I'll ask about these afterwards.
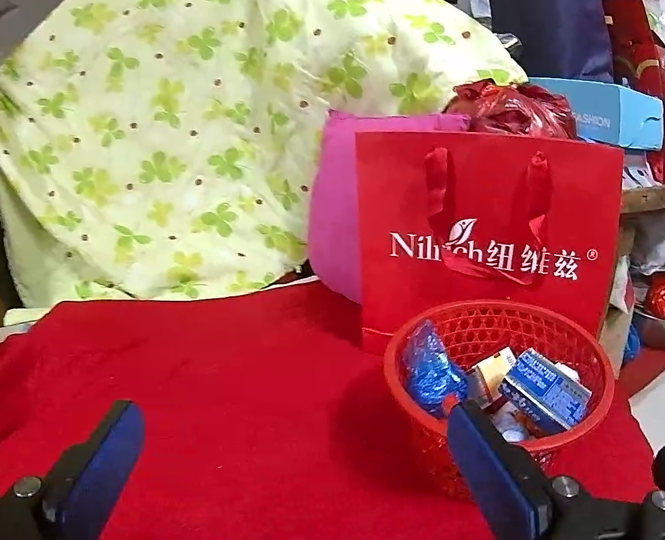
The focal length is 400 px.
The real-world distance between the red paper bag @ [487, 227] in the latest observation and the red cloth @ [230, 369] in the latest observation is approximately 43.9 cm.
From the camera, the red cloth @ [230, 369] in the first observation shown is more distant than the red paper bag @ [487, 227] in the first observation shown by 14.8 cm.
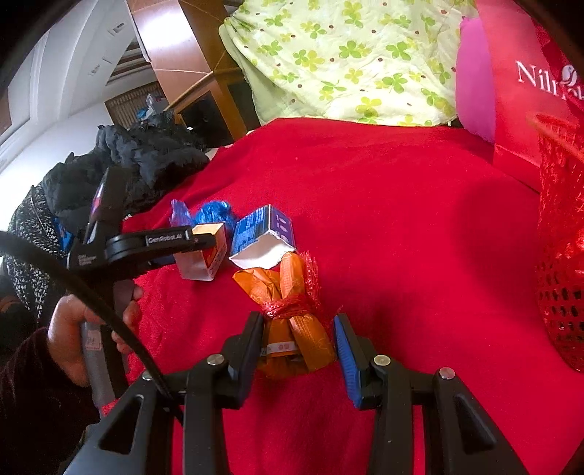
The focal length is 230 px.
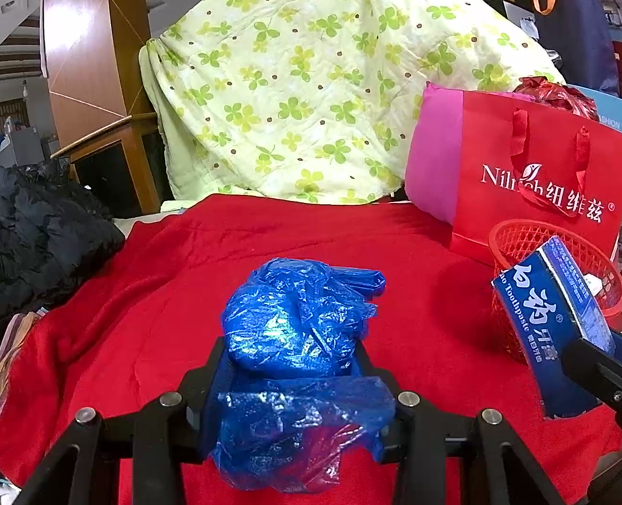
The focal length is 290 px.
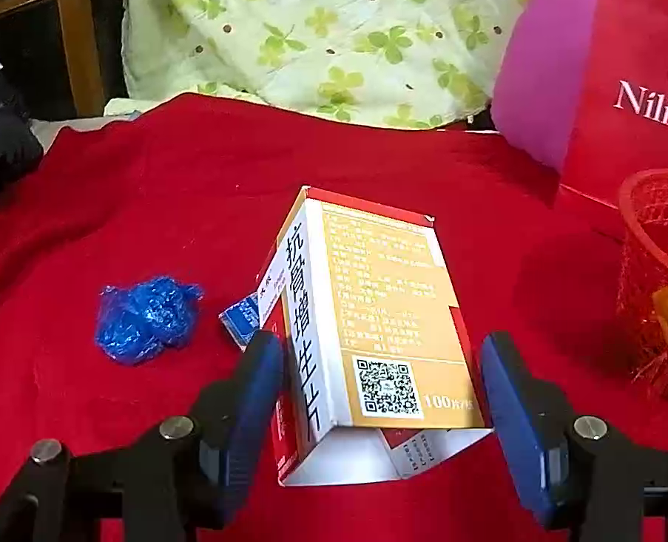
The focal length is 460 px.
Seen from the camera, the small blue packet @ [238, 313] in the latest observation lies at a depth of 39.3 cm.
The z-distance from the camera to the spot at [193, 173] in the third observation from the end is 69.3 cm.
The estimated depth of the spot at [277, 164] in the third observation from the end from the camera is 54.3 cm.
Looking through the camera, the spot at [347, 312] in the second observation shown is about 17.9 cm away.
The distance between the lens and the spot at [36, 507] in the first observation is 5.4 cm.
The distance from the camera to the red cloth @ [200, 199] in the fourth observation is 63.0 cm.
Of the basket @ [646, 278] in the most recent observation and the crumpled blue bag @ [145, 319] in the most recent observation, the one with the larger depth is the crumpled blue bag.
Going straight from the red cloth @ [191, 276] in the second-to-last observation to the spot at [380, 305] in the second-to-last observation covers 41.0 cm.
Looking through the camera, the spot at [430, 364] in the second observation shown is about 12.2 cm away.
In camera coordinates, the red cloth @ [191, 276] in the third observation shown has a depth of 61.3 cm.
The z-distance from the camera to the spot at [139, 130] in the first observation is 94.7 cm.
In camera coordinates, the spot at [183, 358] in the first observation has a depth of 64.3 cm.
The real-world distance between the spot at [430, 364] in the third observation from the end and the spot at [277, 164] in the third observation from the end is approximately 54.2 cm.
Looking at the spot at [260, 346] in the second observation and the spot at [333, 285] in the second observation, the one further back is the spot at [333, 285] in the second observation.
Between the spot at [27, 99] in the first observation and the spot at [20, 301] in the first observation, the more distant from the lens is the spot at [20, 301] in the first observation.
